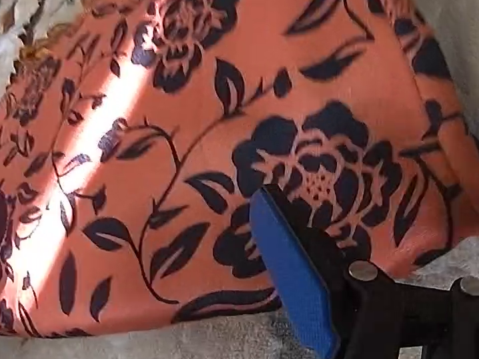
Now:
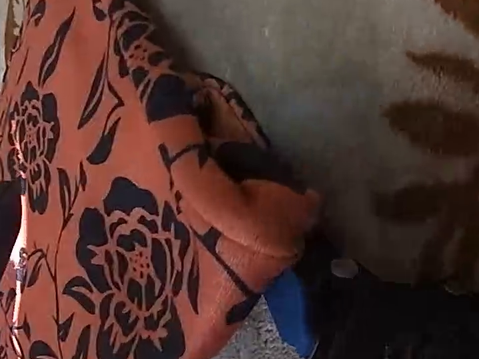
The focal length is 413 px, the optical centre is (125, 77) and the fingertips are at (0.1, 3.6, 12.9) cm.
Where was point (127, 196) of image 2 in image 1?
[335, 121]
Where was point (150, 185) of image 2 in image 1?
[372, 121]
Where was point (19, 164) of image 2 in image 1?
[153, 37]
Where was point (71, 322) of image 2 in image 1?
[179, 213]
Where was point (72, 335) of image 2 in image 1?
[172, 226]
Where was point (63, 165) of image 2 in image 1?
[232, 60]
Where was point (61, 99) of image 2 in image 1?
out of view
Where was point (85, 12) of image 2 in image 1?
out of view
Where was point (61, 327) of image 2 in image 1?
[158, 214]
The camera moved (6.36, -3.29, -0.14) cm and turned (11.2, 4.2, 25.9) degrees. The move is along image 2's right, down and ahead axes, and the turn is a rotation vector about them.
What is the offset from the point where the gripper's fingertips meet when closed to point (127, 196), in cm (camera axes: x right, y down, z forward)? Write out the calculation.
Match in image 1: (335, 121)
Lens distortion: too large to triangulate
Estimated depth ≈ 12.9 cm
Right of the camera = (x − centre x) × depth / focal length = (127 − 125) × 12.9 / 413 = 0.1 cm
Down from the camera = (y − centre y) × depth / focal length = (196 − 77) × 12.9 / 413 = 3.7 cm
From the fingertips = (right, down, depth) − fingertips = (0.1, 3.7, 12.9) − (0.1, 3.6, 12.9) = (0.0, 0.1, 0.0) cm
Would closing now pinch that exact spot? yes
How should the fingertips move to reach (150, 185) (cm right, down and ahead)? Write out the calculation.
Match in image 1: (372, 121)
Lens distortion: too large to triangulate
Estimated depth ≈ 11.8 cm
Right of the camera = (x − centre x) × depth / focal length = (150 − 125) × 11.8 / 413 = 0.7 cm
Down from the camera = (y − centre y) × depth / focal length = (185 − 77) × 11.8 / 413 = 3.1 cm
From the fingertips = (right, down, depth) − fingertips = (0.7, 3.1, 11.8) − (0.1, 3.6, 12.9) = (0.6, -0.5, -1.1) cm
Would closing now pinch that exact spot? yes
